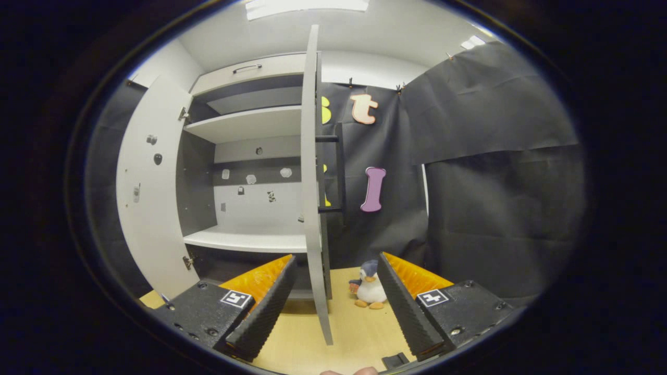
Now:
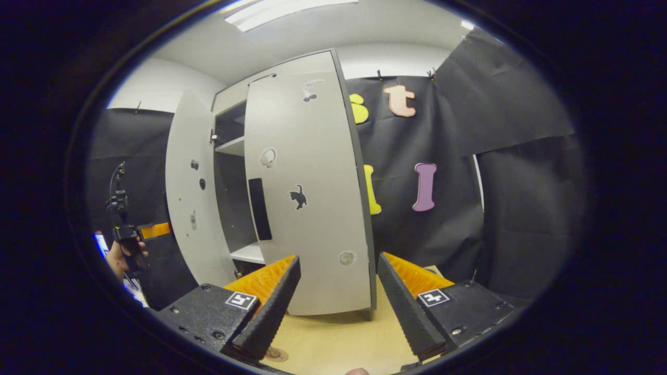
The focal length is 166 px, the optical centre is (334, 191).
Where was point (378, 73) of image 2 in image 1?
[350, 80]
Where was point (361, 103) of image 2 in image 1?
[327, 106]
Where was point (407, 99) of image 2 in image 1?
[370, 108]
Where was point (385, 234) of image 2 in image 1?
[334, 231]
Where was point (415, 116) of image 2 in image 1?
[374, 124]
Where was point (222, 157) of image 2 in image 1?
[187, 136]
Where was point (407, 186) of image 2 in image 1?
[357, 187]
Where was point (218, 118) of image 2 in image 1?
[194, 98]
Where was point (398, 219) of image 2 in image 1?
[346, 218]
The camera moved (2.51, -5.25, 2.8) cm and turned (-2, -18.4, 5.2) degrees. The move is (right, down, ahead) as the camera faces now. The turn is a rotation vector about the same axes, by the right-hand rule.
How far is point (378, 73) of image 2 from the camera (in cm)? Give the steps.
Match in image 1: (350, 80)
Lens distortion: too large to triangulate
Depth by eye ~ 81.8 cm
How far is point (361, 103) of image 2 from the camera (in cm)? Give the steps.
Match in image 1: (327, 106)
Lens distortion: too large to triangulate
Depth by eye ~ 84.2 cm
